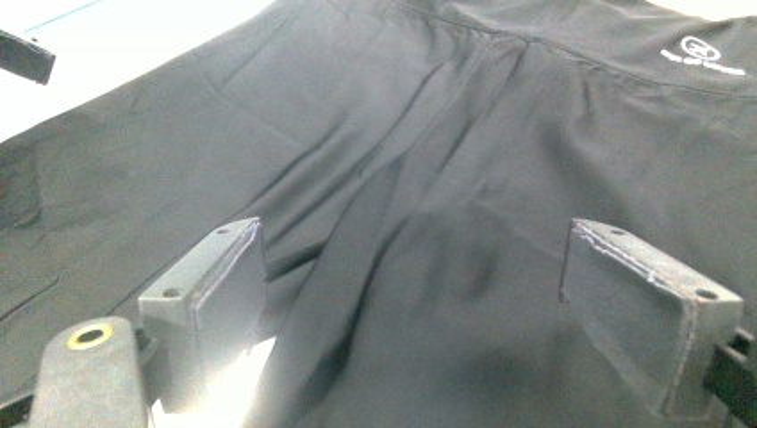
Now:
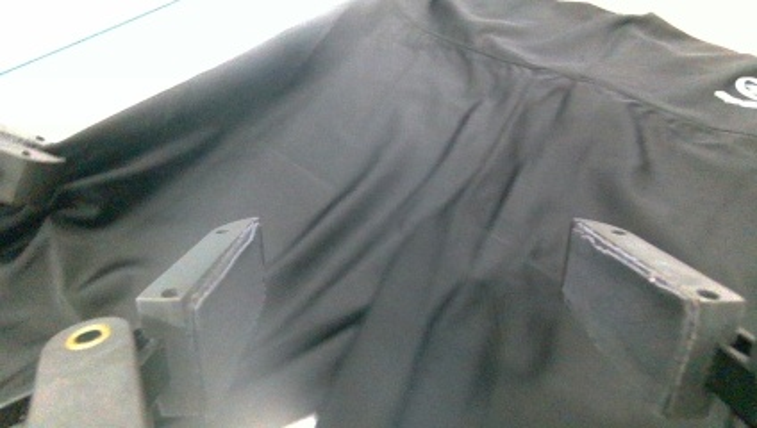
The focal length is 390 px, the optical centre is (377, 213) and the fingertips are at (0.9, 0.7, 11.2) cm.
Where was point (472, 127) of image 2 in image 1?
[432, 87]
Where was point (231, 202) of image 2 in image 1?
[204, 159]
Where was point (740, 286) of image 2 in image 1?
[663, 216]
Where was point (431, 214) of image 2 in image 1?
[388, 162]
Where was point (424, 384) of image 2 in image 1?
[373, 302]
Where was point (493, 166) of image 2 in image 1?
[449, 119]
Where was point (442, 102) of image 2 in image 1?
[405, 66]
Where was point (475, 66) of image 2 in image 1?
[438, 33]
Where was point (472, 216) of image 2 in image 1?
[424, 160]
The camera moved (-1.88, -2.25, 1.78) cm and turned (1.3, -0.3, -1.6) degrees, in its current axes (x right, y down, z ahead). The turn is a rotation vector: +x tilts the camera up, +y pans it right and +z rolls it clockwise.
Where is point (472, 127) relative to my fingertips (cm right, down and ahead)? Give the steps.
In image 1: (432, 87)
Lens distortion: small
With the camera's turn undone = (432, 87) rotated by (-1.3, 0.3, 1.6) degrees = (437, 98)
Shift in x = 437 − 472 = -35 px
Pixels from centre = 437 − 377 = 60 px
Depth = (focal length × move right − pixels from centre × move ahead) / shift = (390 × (-1.88) − 60 × 1.78) / (-35) = (-733.2 − 106.8) / (-35) = -840 / (-35) = 24.0 cm
Right of the camera = (x − centre x) × depth / focal length = (472 − 377) × 24.0 / 390 = 5.8 cm
Down from the camera = (y − centre y) × depth / focal length = (127 − 213) × 24.0 / 390 = -5.3 cm
From the fingertips = (right, down, depth) − fingertips = (5.8, -5.3, 24.0) − (0.9, 0.7, 11.2) = (4.9, -6.0, 12.8) cm
Between the fingers? no
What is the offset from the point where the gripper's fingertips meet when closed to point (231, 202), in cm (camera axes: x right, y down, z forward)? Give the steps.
In image 1: (204, 159)
Lens distortion: small
With the camera's turn undone = (204, 159) rotated by (-1.3, 0.3, 1.6) degrees = (208, 163)
Shift in y = 163 − 202 = -39 px
Pixels from centre = 163 − 213 = -50 px
Depth = (focal length × move down − pixels from centre × move ahead) / shift = (390 × (-2.25) − (-50) × 1.78) / (-39) = (-877.5 − (-89)) / (-39) = -788.5 / (-39) = 20.2 cm
Right of the camera = (x − centre x) × depth / focal length = (231 − 377) × 20.2 / 390 = -7.6 cm
Down from the camera = (y − centre y) × depth / focal length = (202 − 213) × 20.2 / 390 = -0.6 cm
From the fingertips = (right, down, depth) − fingertips = (-7.6, -0.6, 20.2) − (0.9, 0.7, 11.2) = (-8.5, -1.3, 9.0) cm
Between the fingers? no
